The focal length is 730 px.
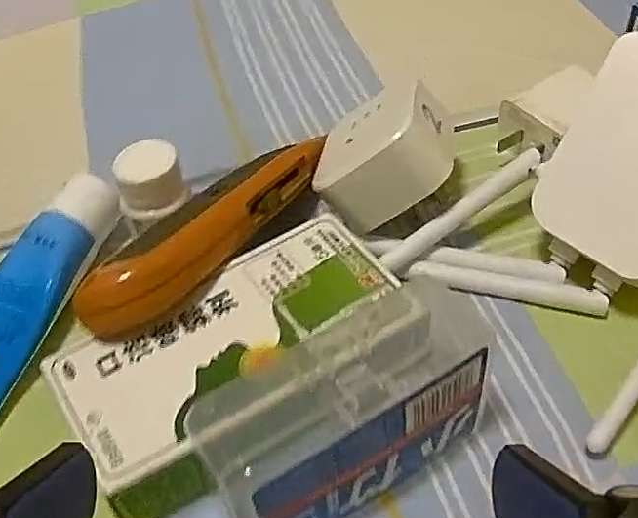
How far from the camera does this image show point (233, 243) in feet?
0.805

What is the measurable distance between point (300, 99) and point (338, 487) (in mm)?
211

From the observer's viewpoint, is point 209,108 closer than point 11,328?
No

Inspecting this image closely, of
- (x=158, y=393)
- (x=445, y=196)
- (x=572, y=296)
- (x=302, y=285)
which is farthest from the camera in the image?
(x=445, y=196)

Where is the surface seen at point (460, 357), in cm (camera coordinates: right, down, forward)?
(3.8, 2.6, 18.9)

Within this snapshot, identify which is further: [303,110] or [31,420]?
[303,110]

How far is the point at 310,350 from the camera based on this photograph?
208 millimetres

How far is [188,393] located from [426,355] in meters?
0.071

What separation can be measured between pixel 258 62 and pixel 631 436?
0.256m

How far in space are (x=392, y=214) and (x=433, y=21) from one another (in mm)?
174

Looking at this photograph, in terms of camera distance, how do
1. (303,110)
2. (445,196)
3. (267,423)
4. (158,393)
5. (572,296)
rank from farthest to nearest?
(303,110)
(445,196)
(572,296)
(158,393)
(267,423)

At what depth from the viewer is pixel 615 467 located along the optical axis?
0.219 metres

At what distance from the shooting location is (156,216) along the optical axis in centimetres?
26.3

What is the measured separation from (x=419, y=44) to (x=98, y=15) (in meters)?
0.194

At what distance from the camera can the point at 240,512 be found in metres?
0.175

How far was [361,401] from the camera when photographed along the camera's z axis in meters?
0.182

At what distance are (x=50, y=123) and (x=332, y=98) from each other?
14.2cm

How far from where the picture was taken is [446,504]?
0.705 feet

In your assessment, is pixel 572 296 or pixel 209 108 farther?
pixel 209 108

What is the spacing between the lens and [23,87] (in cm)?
36.7

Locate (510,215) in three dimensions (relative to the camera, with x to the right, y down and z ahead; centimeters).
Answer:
(8.0, -1.8, 29.5)

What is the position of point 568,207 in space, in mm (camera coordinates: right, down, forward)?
(90, -19, 253)

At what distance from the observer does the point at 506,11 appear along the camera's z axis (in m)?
0.396
